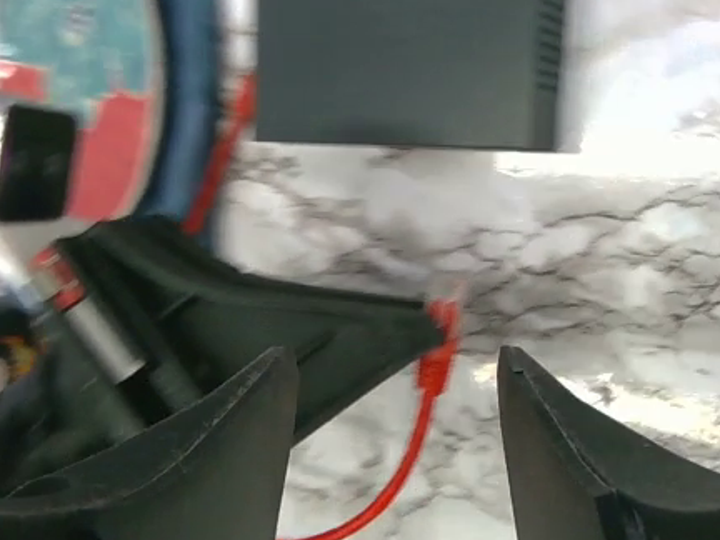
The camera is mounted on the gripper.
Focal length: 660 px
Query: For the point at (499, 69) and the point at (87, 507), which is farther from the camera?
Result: The point at (499, 69) is the more distant one.
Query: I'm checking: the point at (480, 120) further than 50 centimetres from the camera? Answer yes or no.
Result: no
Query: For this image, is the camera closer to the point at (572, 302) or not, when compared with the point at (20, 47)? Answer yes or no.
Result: yes
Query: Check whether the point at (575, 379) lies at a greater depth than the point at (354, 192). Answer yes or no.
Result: no
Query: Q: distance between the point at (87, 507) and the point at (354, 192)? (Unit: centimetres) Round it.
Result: 27 centimetres
